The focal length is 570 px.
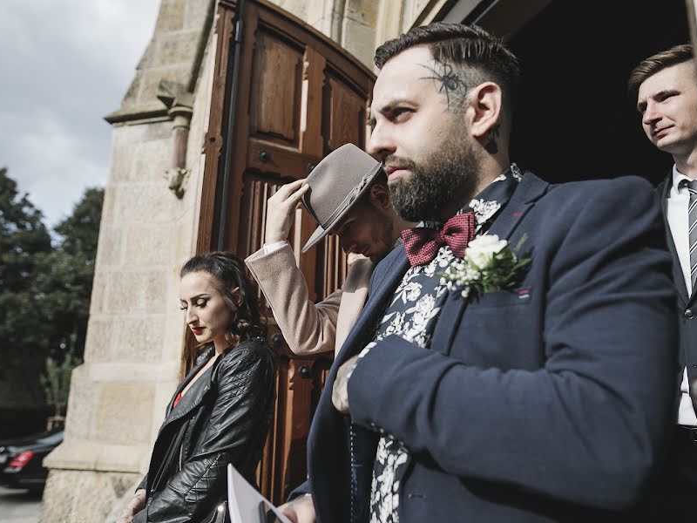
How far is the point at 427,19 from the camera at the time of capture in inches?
144

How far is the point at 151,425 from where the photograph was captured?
446 centimetres

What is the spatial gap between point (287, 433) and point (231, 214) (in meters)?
1.26

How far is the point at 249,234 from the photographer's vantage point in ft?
10.8

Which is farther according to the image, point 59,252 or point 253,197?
point 59,252

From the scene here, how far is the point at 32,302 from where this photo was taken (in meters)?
30.2

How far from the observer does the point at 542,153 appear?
5291 mm

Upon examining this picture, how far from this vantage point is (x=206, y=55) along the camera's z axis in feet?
16.4

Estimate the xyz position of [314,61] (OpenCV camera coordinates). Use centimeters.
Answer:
(-23, -134, 380)

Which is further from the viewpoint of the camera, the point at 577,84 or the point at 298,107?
the point at 577,84

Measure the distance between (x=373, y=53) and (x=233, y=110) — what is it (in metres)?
1.54

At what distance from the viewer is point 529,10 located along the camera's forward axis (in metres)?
3.17

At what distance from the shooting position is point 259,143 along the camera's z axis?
3401 mm

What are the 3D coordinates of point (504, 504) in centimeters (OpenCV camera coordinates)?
(23, 37, 85)

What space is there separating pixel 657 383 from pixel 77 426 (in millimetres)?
5052

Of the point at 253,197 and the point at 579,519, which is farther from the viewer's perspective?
the point at 253,197

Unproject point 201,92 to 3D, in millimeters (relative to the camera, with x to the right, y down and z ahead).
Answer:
(-1304, -1499, 5076)

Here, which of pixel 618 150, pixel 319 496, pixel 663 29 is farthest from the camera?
pixel 618 150

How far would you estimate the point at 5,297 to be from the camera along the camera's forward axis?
29772 millimetres

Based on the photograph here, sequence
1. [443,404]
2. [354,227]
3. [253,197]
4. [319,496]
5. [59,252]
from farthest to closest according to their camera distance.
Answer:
[59,252] > [253,197] > [354,227] > [319,496] > [443,404]

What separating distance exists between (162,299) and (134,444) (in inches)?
46.1

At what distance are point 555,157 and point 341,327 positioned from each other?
4289 millimetres

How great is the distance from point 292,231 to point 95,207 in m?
35.7
